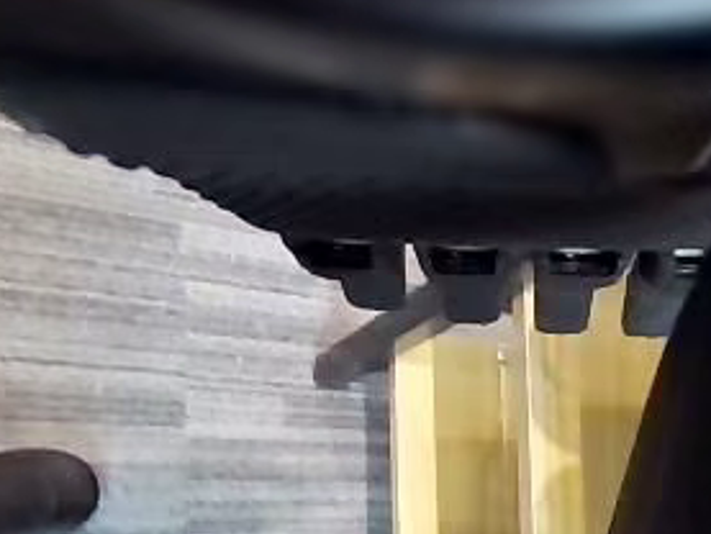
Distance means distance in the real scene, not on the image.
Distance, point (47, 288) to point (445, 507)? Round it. approx. 30 centimeters
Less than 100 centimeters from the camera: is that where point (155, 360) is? yes
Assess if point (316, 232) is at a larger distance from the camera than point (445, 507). no
